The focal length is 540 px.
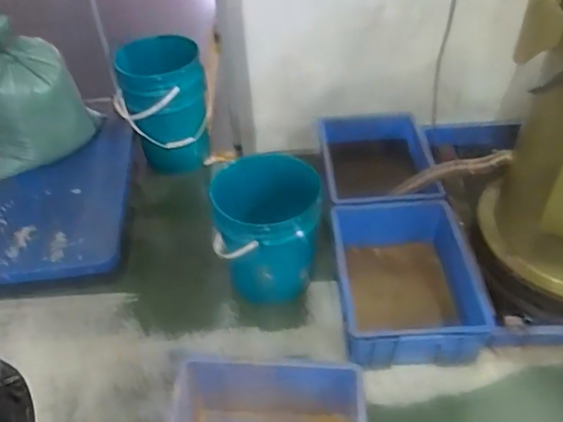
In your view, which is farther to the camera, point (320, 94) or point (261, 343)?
point (320, 94)

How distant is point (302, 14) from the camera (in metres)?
2.030

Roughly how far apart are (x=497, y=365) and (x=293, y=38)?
1.367m

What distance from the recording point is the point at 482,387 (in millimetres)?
1381

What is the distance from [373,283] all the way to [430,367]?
434 millimetres

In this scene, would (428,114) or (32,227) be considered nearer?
(32,227)

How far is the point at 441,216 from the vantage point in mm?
1681

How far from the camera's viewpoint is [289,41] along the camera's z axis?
2.101m

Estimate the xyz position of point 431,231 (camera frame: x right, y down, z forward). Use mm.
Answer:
(480, 66, 1724)

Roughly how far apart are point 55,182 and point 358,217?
3.195 ft

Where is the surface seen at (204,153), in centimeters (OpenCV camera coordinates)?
(-31.2, -23.0, 215.5)

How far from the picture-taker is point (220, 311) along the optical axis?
1.605 m

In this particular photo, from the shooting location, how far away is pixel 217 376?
122.1cm

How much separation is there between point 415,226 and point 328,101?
610mm

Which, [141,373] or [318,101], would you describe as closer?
[141,373]

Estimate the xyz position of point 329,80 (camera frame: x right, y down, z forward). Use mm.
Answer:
(180, -487, 2014)

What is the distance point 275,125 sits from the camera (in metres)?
2.142

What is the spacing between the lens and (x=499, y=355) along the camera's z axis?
4.844 feet

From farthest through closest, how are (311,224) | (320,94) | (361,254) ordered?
1. (320,94)
2. (361,254)
3. (311,224)

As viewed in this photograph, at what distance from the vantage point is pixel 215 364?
3.935 ft

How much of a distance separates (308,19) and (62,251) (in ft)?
3.972

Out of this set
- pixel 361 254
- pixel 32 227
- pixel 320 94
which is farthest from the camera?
pixel 320 94

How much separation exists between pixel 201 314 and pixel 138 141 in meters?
0.663
